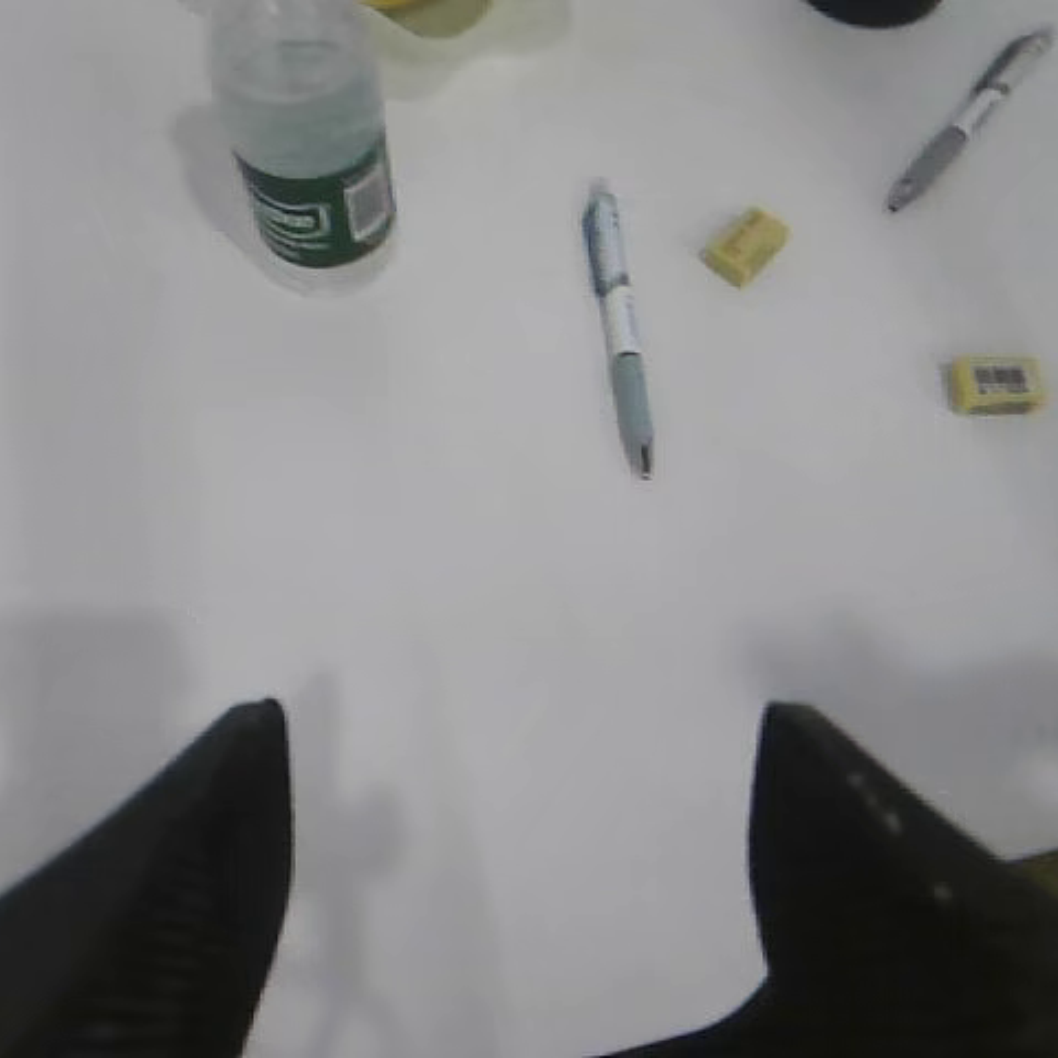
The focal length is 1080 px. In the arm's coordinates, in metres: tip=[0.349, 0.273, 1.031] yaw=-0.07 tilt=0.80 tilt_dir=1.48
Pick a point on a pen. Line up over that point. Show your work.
Pen: pixel (605, 219)
Going straight down, the gripper lands at: (484, 921)
Gap right in the picture ≈ 0.050 m
Gap up in the picture ≈ 0.280 m
Picture right, in the arm's axes = (cos(yaw), sin(yaw)) = (cos(-0.07), sin(-0.07)) = (0.998, -0.070)
Picture up, in the arm's axes = (-sin(yaw), cos(yaw)) = (0.070, 0.998)
Move = gap right × picture right + gap up × picture up = 0.050 × (0.998, -0.070) + 0.280 × (0.070, 0.998) = (0.070, 0.276) m
New position = tip + move = (0.349, 0.273) + (0.070, 0.276) = (0.419, 0.549) m
Distance to move = √(0.070² + 0.276²) = 0.285 m
Already lined up (within 0.02 m)? 0.285 ≥ 0.02, so no
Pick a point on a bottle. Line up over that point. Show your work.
Bottle: pixel (296, 78)
Going straight down, the gripper lands at: (484, 921)
Gap right in the picture ≈ -0.066 m
Gap up in the picture ≈ 0.256 m
Picture right, in the arm's axes = (cos(yaw), sin(yaw)) = (cos(-0.07), sin(-0.07)) = (0.998, -0.070)
Picture up, in the arm's axes = (-sin(yaw), cos(yaw)) = (0.070, 0.998)
Move = gap right × picture right + gap up × picture up = -0.066 × (0.998, -0.070) + 0.256 × (0.070, 0.998) = (-0.048, 0.260) m
New position = tip + move = (0.349, 0.273) + (-0.048, 0.260) = (0.301, 0.533) m
Distance to move = √((-0.048)² + 0.260²) = 0.264 m
Already lined up (within 0.02 m)? 0.264 ≥ 0.02, so no
